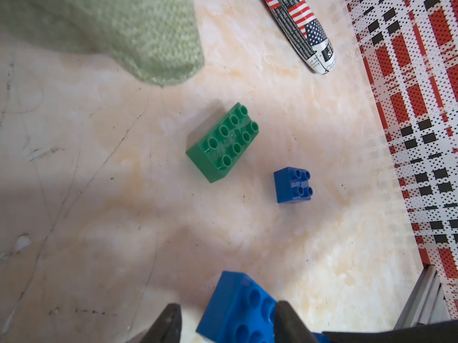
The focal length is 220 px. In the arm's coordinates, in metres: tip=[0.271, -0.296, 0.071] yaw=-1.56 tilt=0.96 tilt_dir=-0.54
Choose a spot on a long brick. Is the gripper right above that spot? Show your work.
Long brick: pixel (242, 320)
Going straight down, the gripper lands at: (218, 311)
Offset right in the picture ~ 0.012 m
Offset up in the picture ~ -0.004 m
Picture right, in the arm's axes = (cos(yaw), sin(yaw)) = (cos(-1.56), sin(-1.56)) = (0.011, -1.000)
Picture up, in the arm's axes = (-sin(yaw), cos(yaw)) = (1.000, 0.011)
Move = offset right * picture right + offset up * picture up = 0.012 * (0.011, -1.000) + (-0.004) * (1.000, 0.011) = (-0.004, -0.012) m
Goal = tip + move = (0.271, -0.296) + (-0.004, -0.012) = (0.267, -0.308) m
Distance to move = sqrt((-0.004)**2 + (-0.012)**2) = 0.013 m
Lined up (within 0.02 m)? 0.013 < 0.02, so yes
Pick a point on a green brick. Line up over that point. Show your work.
Green brick: pixel (224, 142)
Going straight down, the gripper lands at: (218, 311)
Offset right in the picture ~ 0.027 m
Offset up in the picture ~ 0.106 m
Picture right, in the arm's axes = (cos(yaw), sin(yaw)) = (cos(-1.56), sin(-1.56)) = (0.011, -1.000)
Picture up, in the arm's axes = (-sin(yaw), cos(yaw)) = (1.000, 0.011)
Move = offset right * picture right + offset up * picture up = 0.027 * (0.011, -1.000) + 0.106 * (1.000, 0.011) = (0.106, -0.026) m
Goal = tip + move = (0.271, -0.296) + (0.106, -0.026) = (0.377, -0.322) m
Distance to move = sqrt(0.106**2 + (-0.026)**2) = 0.109 m
Already lined up (within 0.02 m)? 0.109 >= 0.02, so no
